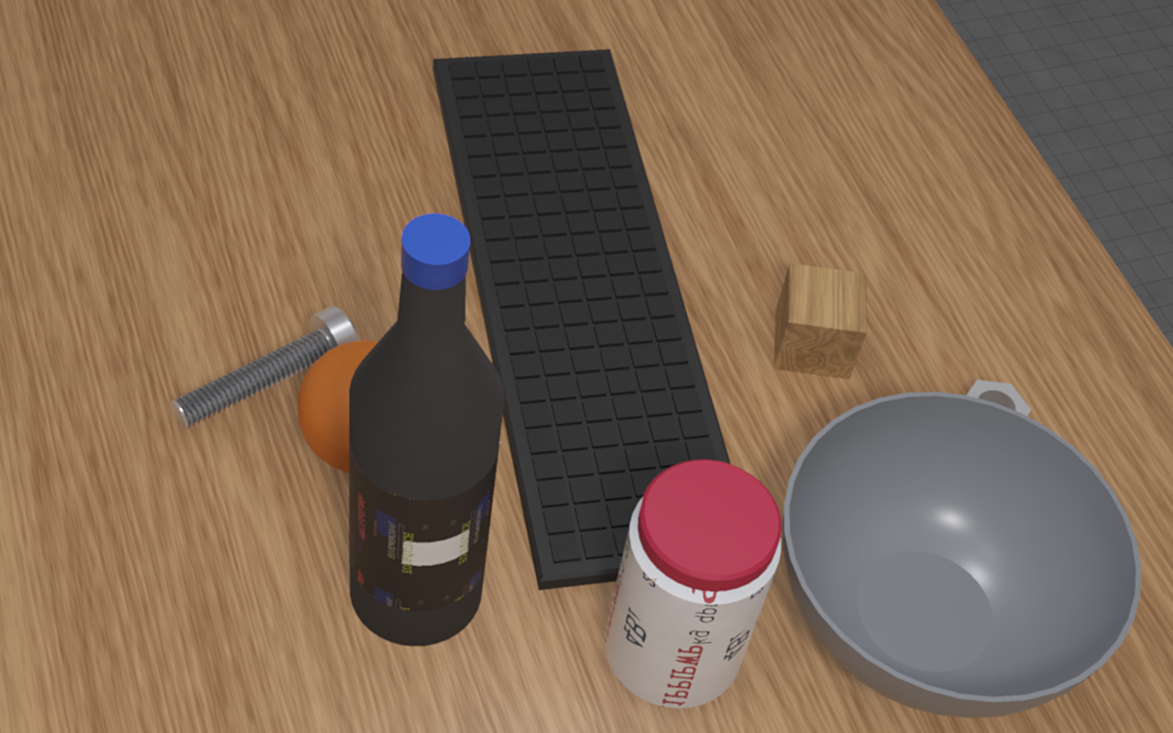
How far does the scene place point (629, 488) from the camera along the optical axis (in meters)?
1.047

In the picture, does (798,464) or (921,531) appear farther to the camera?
(921,531)

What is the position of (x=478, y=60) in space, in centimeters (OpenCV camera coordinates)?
(-7.7, -21.9, 126.2)

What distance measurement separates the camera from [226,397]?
3.440ft

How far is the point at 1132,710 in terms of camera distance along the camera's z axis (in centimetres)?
101.1

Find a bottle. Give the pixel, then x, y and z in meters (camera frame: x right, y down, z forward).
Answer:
(423, 451), at (-0.077, 0.040, 0.839)

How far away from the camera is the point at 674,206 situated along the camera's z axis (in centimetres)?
121.4

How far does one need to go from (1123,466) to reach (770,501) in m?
0.327

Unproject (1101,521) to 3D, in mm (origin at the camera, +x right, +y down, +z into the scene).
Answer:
(294, 89, 1008)

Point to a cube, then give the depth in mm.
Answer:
(820, 321), 1100 mm

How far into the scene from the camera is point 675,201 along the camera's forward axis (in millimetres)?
1218

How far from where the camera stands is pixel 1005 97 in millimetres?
2346

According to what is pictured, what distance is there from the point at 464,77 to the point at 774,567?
496 millimetres

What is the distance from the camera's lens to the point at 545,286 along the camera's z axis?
3.727ft

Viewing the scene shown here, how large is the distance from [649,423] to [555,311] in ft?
0.331

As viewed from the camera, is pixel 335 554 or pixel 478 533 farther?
pixel 335 554

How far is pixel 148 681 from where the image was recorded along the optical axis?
37.72 inches

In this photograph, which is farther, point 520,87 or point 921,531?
point 520,87

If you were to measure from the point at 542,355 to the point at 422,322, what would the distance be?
1.014ft
